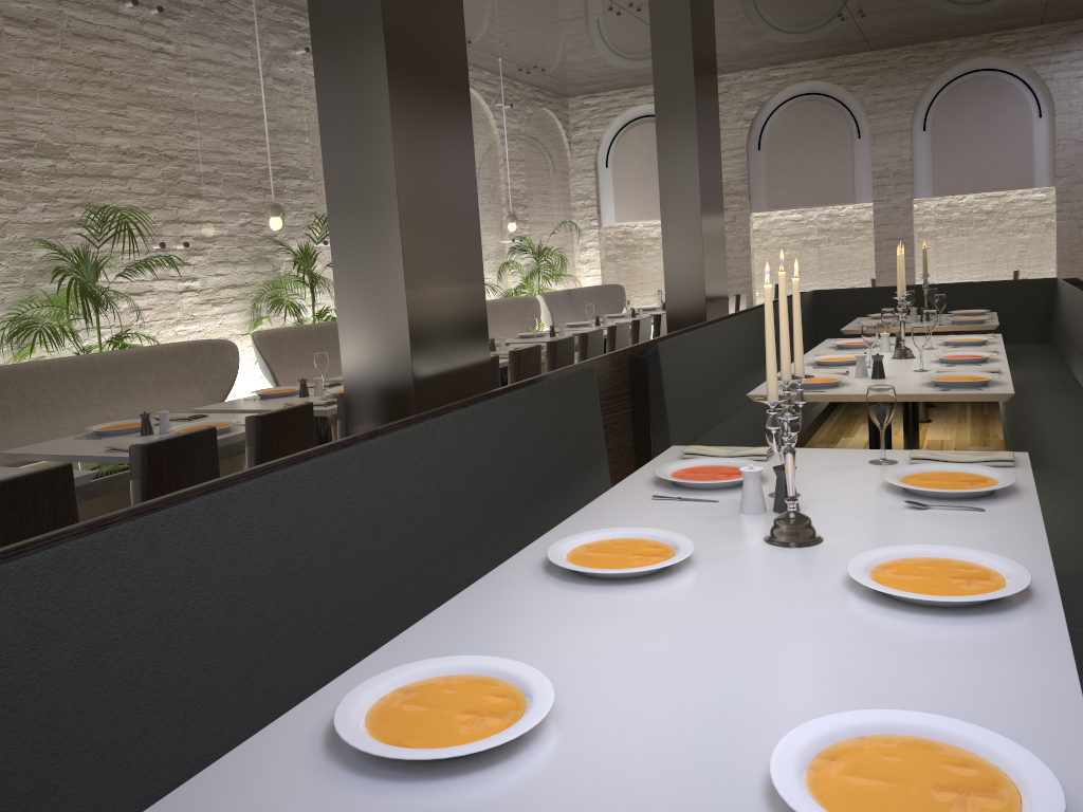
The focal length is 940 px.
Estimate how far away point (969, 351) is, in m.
5.19
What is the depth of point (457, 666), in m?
1.35
